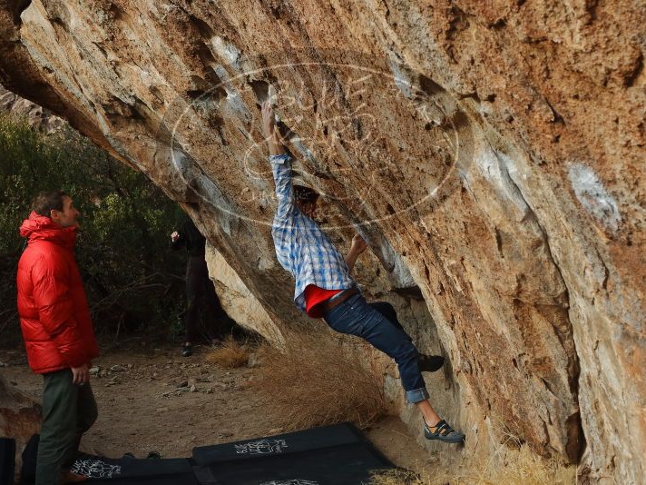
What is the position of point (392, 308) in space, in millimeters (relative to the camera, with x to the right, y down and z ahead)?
(402, 381, 4781)

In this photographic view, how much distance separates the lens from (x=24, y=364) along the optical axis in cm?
877

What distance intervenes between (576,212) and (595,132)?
12.9 inches

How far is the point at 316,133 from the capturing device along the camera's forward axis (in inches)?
163

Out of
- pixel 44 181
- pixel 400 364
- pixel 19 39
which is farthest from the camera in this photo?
pixel 44 181

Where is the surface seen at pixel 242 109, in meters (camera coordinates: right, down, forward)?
(-0.47, -0.77, 4.80)

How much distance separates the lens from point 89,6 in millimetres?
4859

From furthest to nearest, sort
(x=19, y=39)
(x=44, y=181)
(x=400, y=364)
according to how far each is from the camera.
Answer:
(x=44, y=181) > (x=19, y=39) > (x=400, y=364)

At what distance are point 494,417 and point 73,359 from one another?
2221 millimetres

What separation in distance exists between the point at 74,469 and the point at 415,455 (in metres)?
2.12

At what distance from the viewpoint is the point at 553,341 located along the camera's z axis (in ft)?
11.1

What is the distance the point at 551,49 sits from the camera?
2367 millimetres

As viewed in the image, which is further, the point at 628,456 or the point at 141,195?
the point at 141,195

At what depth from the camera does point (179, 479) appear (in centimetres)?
513

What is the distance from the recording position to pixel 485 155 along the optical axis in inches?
121

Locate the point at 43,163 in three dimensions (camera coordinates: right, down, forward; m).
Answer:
(-3.58, -1.01, 10.52)

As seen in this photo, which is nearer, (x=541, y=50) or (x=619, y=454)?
(x=541, y=50)

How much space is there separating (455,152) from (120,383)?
5819mm

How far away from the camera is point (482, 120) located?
2950 mm

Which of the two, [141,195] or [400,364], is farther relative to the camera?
[141,195]

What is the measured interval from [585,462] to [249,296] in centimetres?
535

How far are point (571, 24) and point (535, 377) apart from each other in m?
1.77

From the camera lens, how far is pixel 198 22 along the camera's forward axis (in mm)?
4280
